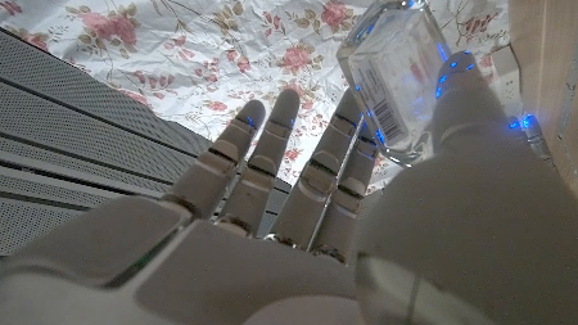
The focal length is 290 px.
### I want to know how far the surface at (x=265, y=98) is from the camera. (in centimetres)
74.9

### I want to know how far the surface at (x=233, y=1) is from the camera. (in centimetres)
55.2

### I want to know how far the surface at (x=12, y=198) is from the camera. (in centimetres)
114.5

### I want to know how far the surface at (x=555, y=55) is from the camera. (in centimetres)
39.4

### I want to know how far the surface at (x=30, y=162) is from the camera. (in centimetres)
120.8

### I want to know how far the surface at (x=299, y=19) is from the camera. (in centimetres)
56.6

